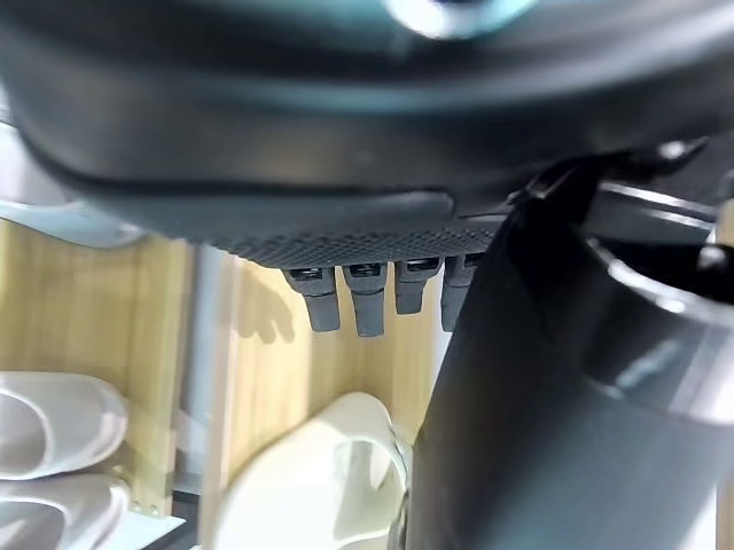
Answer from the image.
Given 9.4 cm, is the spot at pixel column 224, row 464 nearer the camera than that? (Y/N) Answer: N
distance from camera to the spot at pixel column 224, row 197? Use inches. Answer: 2.4 in
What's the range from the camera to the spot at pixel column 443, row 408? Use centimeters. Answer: 7.9 cm
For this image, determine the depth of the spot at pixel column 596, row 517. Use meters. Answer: 0.064 m
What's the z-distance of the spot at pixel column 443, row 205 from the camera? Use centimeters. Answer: 6.6 cm
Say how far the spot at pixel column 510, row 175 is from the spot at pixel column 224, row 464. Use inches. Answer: 9.3 in
